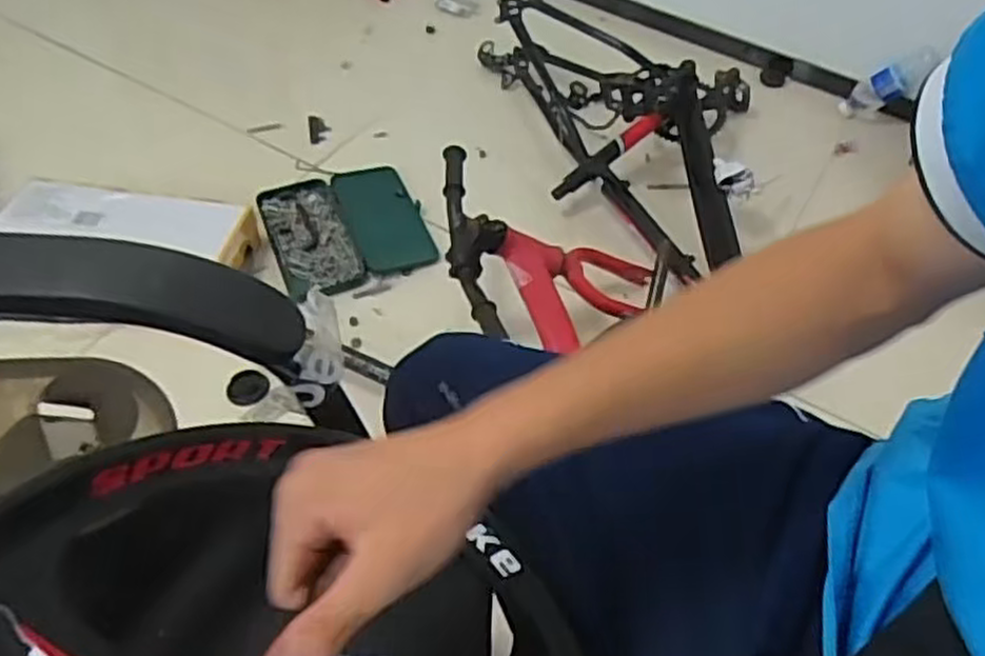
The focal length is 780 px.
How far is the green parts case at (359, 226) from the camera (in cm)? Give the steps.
Edge pixels: (271, 249), (419, 205)
True span ≈ 25.8 cm
Apparent span = √((419 - 271)² + (249 - 205)²) = 154 px
Distance from the camera = focal length × true span / apparent span = 780 × 25.8 / 154 = 130.7 cm
